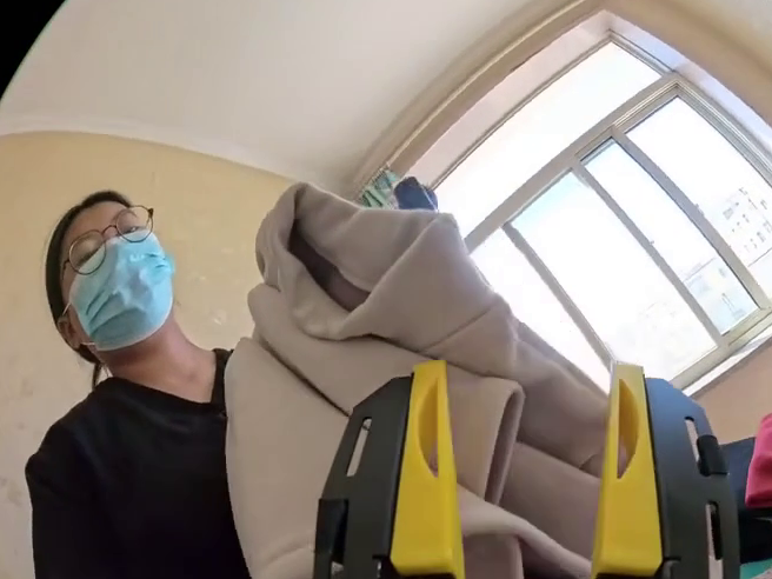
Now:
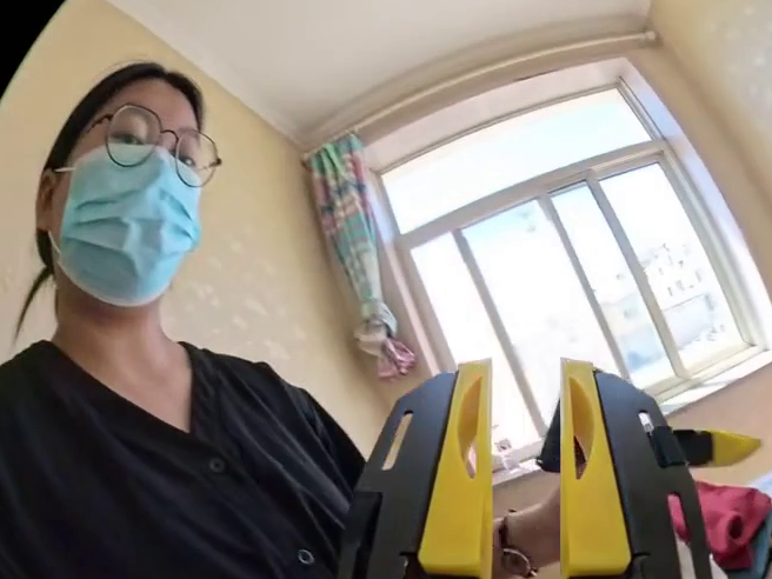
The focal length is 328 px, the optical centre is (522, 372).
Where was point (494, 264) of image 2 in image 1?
[548, 243]
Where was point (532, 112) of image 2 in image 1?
[541, 93]
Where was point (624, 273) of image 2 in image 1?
[676, 215]
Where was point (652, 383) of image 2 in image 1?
[735, 322]
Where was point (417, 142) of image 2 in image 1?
[446, 156]
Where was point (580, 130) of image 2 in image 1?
[591, 93]
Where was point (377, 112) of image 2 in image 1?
[400, 142]
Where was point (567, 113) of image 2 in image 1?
[574, 82]
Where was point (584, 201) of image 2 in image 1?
[616, 158]
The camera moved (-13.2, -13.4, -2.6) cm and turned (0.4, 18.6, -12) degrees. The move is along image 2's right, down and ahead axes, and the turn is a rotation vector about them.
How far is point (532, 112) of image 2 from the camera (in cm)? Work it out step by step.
In image 1: (541, 93)
Lens distortion: too large to triangulate
Depth by eye ~ 189.8 cm
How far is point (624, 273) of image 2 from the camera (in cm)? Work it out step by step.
In image 1: (676, 215)
Lens distortion: too large to triangulate
Depth by eye ~ 187.4 cm
